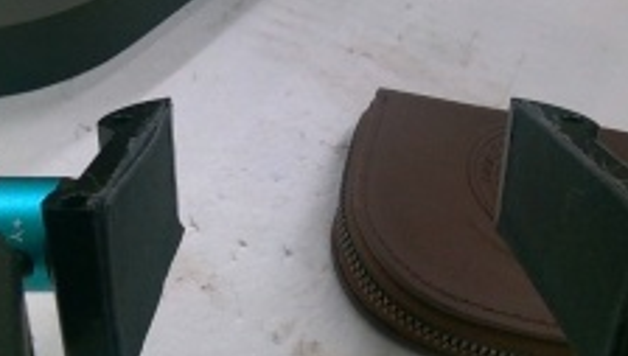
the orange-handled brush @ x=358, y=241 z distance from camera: Not in this picture.
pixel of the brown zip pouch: x=435, y=208
